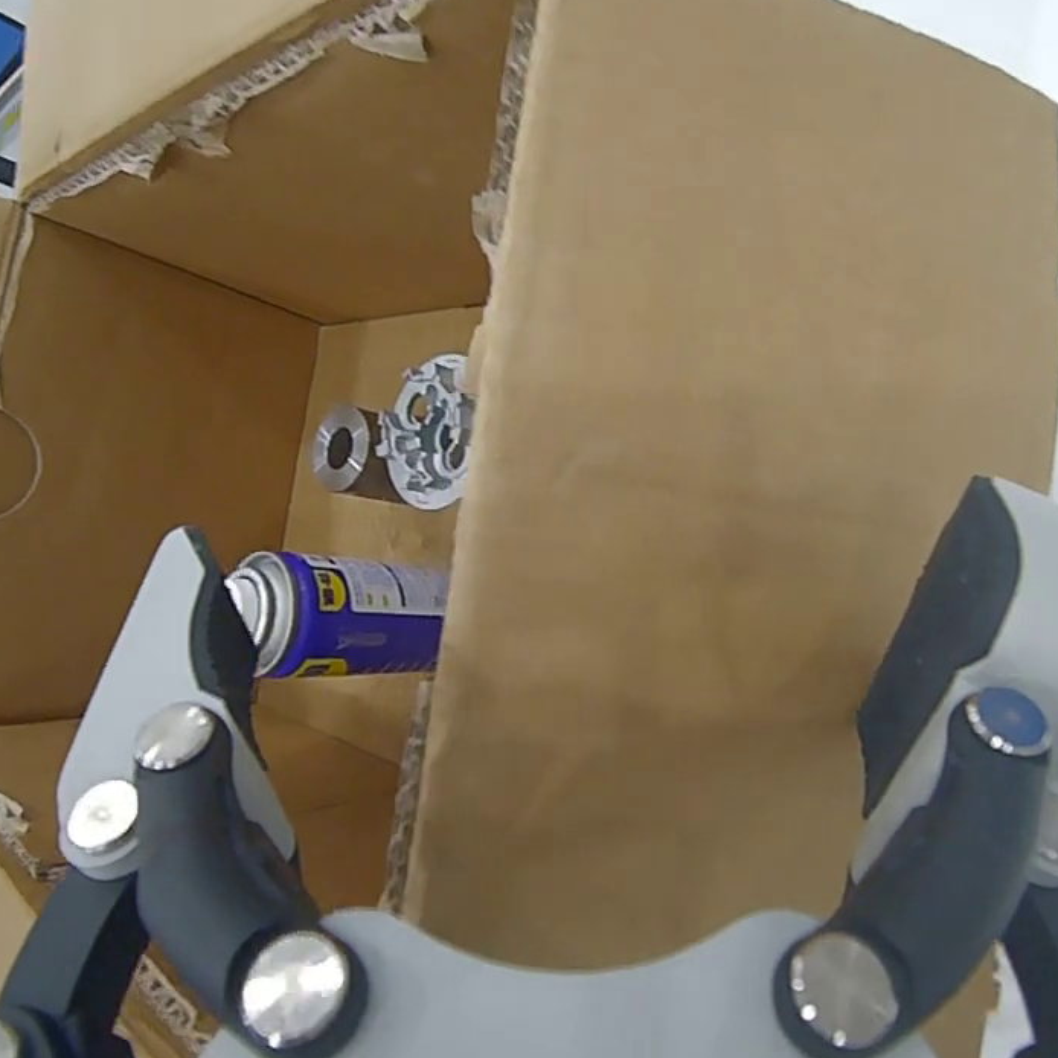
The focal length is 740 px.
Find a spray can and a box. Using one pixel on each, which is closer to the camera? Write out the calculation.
Spray can: at (346, 613), depth: about 25.7 cm
Box: at (764, 305), depth: about 13.2 cm
Compare the depths: 13.2 < 25.7
Closer to the camera: box
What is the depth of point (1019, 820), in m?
0.07
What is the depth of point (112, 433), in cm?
34.2
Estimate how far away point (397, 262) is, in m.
0.31
